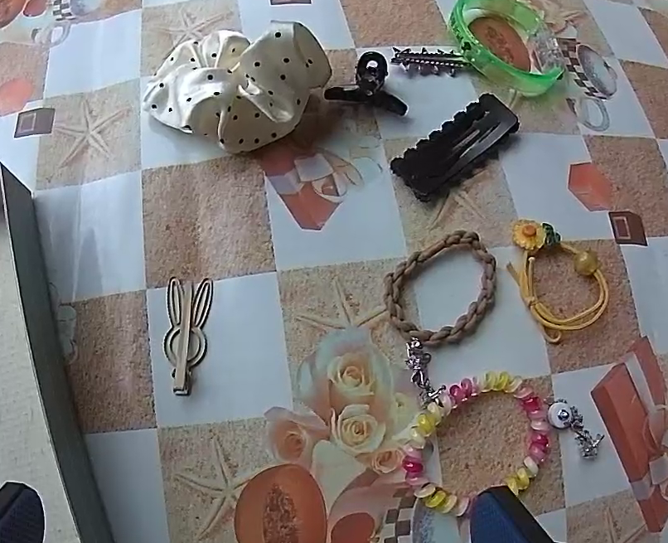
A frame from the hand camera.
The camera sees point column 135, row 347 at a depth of 22.3 centimetres.
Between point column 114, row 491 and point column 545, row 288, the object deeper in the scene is point column 545, row 288.
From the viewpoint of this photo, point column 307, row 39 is 22.9 centimetres away.
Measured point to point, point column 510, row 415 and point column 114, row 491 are 18.9 centimetres apart.
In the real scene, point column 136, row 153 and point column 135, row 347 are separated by 10.6 centimetres, point to point.
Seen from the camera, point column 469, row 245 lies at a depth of 25.1 centimetres.
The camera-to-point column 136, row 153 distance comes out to 25.5 centimetres.
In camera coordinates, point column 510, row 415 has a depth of 22.7 centimetres.
